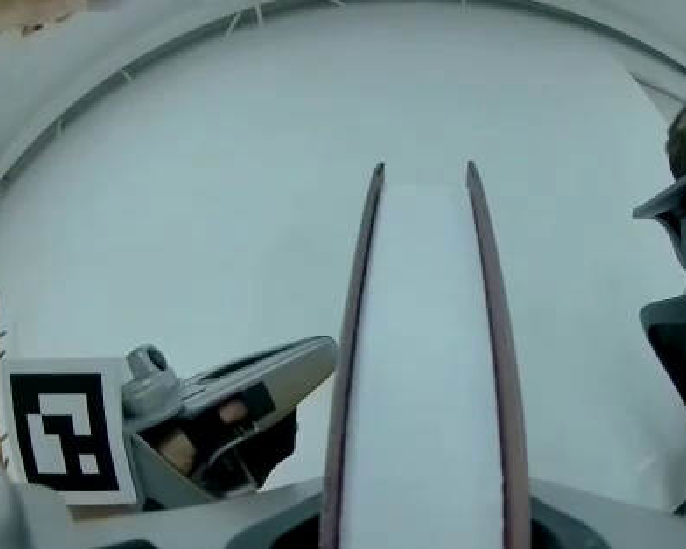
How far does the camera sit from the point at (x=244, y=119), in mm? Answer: 888 millimetres
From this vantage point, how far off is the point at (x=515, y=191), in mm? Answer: 672 millimetres
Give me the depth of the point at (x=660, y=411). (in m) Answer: 0.376 metres
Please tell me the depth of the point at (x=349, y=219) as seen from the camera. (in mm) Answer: 708 millimetres
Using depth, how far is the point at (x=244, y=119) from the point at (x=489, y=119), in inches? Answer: 31.5 inches
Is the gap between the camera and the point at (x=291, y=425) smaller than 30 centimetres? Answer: yes
